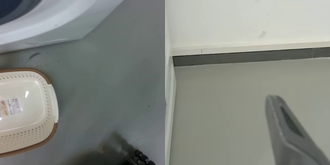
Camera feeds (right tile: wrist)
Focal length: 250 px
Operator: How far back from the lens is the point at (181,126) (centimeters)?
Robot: Around 67.5 centimeters.
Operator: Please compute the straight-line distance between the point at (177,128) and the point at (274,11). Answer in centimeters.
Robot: 46.4 centimeters
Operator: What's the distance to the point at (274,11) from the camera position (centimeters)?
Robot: The point at (274,11) sits about 81.9 centimeters away.
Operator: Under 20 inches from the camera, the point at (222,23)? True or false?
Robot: False.
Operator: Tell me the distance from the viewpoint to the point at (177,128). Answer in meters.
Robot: The camera is 0.669 meters from the point at (177,128).
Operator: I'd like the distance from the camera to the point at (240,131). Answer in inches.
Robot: Looks like 26.2 inches.
